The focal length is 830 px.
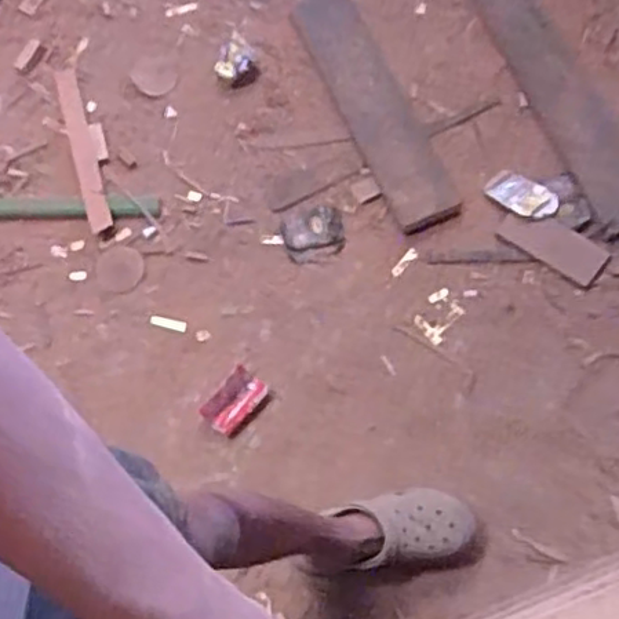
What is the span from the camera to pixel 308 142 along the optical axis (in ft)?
5.174

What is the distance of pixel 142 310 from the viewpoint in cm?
148.0

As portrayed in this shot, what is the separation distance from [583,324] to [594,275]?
0.088 m

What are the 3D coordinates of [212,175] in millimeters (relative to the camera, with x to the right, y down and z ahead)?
(-177, -241, 1575)

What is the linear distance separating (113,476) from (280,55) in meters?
1.419

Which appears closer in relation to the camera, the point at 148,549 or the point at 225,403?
the point at 148,549

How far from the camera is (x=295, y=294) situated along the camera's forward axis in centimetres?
146.1

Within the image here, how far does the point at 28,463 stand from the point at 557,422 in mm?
1171

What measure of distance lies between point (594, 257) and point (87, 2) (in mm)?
1102

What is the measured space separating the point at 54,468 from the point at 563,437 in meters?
1.154

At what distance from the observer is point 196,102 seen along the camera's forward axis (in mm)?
1621

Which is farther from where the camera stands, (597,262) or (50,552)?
(597,262)

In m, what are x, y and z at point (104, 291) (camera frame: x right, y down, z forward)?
(-0.365, -0.029, 1.498)

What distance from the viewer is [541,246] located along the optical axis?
1.454m

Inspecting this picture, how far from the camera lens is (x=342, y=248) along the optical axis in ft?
4.874

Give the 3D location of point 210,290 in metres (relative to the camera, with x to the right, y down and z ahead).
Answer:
(-0.173, -0.031, 1.469)

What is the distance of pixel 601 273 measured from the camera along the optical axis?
1.432 m

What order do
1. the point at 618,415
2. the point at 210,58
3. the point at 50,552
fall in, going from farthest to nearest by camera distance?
1. the point at 210,58
2. the point at 618,415
3. the point at 50,552

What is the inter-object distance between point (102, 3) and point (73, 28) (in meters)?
0.075

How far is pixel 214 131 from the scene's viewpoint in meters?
1.597

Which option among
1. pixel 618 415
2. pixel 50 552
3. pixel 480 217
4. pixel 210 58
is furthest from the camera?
pixel 210 58

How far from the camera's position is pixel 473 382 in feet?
4.550

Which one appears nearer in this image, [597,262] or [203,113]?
[597,262]
